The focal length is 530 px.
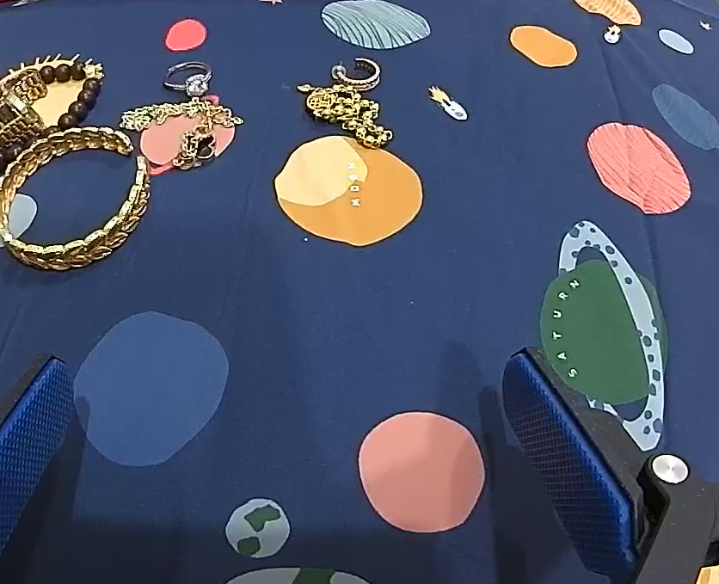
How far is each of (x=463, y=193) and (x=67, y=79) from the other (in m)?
0.175

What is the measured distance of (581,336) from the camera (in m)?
0.145

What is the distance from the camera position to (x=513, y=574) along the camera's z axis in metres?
0.110

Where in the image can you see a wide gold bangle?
(71, 197)

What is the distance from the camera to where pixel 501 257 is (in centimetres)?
15.8

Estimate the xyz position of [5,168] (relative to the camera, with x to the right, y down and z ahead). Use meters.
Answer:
(-0.132, -0.043, 0.164)

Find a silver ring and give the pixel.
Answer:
(188, 78)

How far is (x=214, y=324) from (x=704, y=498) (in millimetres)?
122

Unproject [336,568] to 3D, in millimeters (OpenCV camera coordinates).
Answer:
(-3, 63, 110)

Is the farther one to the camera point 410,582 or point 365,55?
point 365,55

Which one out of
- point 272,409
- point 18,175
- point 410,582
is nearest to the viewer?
point 410,582

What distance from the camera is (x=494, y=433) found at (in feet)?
0.425

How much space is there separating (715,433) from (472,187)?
11.4 centimetres

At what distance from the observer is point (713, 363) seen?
5.58 inches

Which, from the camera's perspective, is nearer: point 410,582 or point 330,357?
point 410,582

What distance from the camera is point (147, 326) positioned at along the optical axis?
13.8 cm

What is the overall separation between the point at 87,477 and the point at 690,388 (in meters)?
0.167

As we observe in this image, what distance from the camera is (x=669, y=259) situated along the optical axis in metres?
0.162

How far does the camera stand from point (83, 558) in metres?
0.103

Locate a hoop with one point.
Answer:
(374,76)
